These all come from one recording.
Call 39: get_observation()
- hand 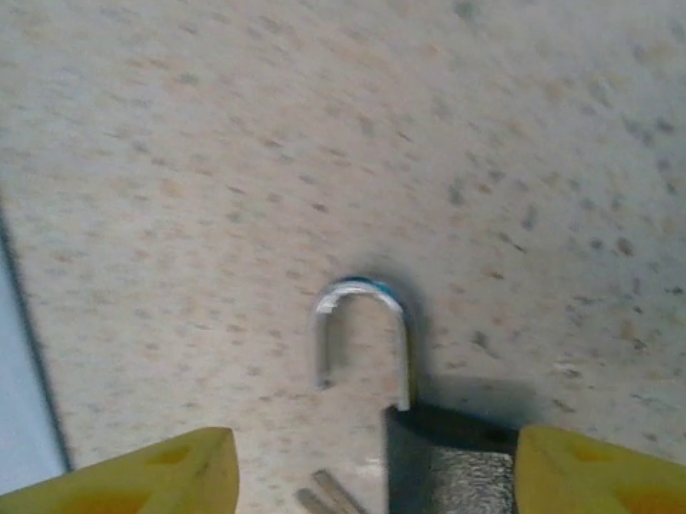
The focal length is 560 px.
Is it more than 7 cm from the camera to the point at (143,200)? yes
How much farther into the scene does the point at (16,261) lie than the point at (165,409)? about 3.3 cm
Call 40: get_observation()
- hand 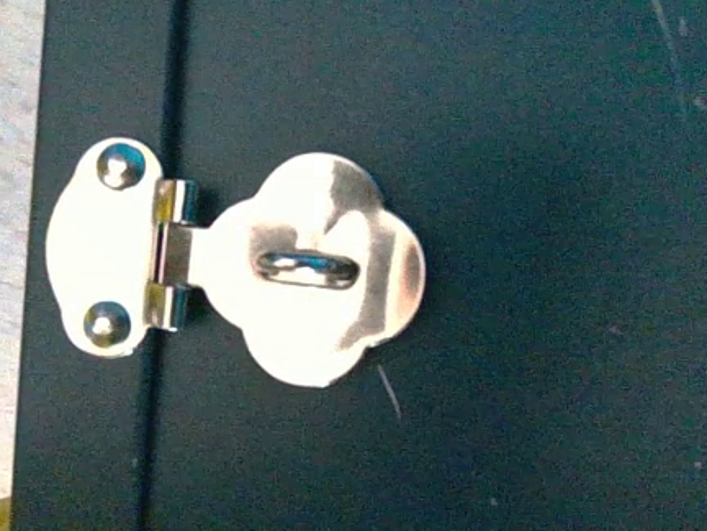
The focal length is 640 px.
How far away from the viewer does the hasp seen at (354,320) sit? about 6.2 cm
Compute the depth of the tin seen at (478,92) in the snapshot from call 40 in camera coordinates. about 6.4 cm
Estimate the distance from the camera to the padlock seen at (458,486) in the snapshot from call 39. about 11.8 cm
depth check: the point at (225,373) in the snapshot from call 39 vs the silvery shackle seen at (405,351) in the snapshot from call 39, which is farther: the point at (225,373) in the snapshot from call 39
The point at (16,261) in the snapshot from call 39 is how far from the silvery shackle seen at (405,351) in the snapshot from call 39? about 16.4 cm
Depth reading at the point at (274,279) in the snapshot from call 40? about 6.2 cm
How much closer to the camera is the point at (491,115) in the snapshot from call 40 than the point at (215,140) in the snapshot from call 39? 8.6 cm
